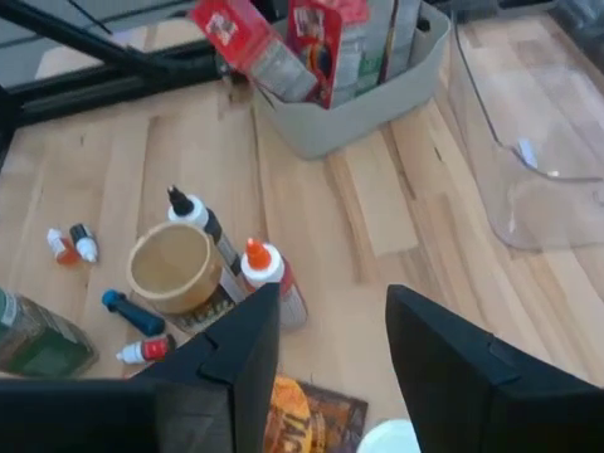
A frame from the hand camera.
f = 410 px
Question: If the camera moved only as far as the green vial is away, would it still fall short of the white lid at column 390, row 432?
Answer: No.

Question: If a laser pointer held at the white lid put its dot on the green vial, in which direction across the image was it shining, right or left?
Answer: Left.

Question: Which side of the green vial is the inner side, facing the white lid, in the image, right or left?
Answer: Right.

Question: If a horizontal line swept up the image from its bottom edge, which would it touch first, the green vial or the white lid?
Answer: The white lid.

